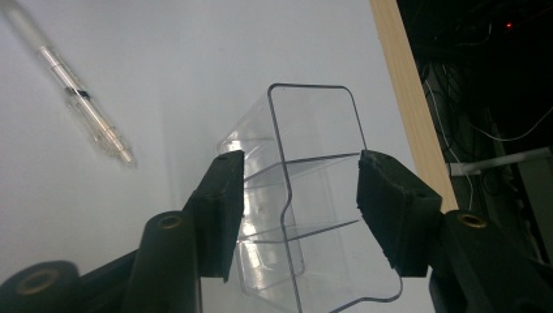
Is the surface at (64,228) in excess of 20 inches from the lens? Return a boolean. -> False
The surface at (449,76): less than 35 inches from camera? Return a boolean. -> False
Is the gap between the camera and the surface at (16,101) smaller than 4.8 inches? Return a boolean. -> False
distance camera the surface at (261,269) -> 7.5 inches.
